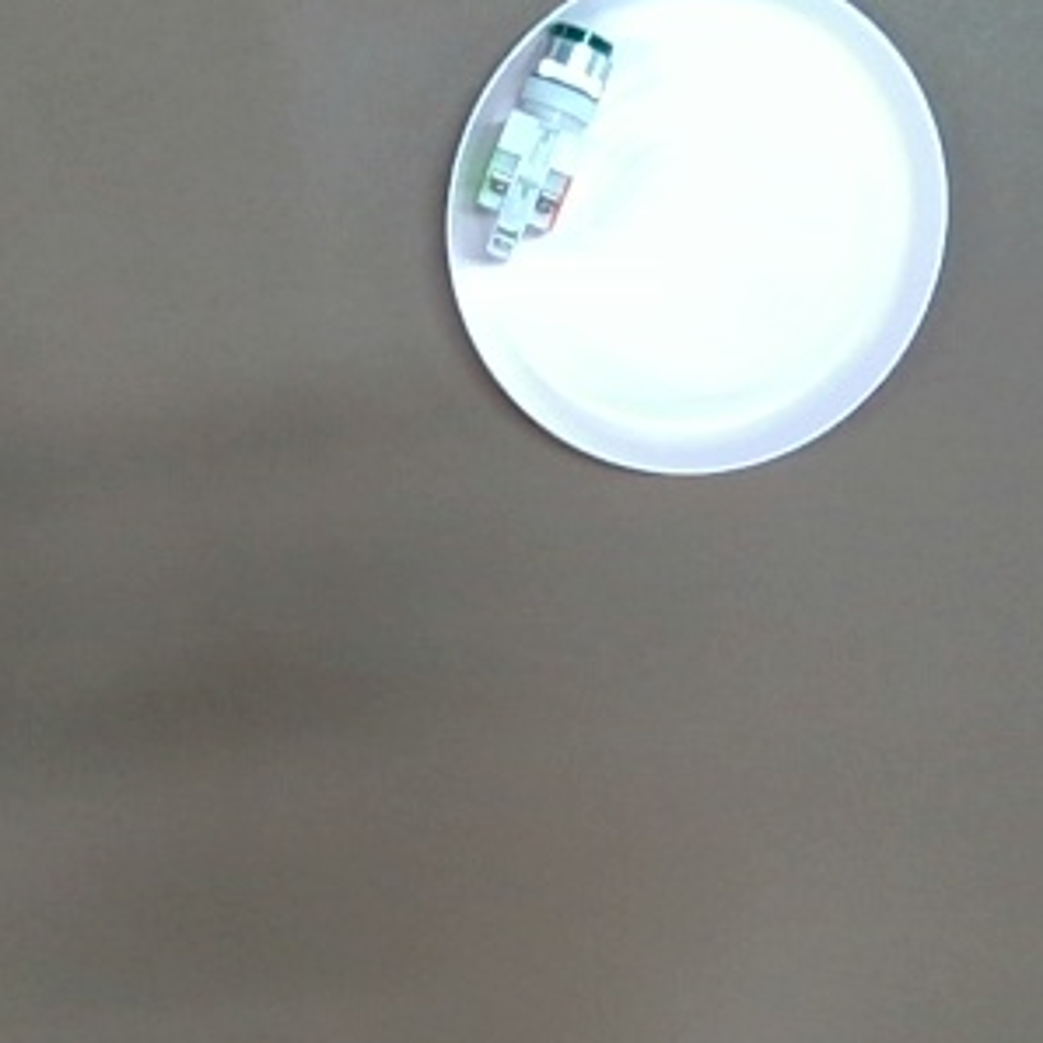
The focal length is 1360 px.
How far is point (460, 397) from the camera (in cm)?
53.6
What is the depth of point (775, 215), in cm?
51.1
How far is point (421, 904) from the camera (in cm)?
59.6
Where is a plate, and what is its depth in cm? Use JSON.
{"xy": [729, 288], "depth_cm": 52.0}
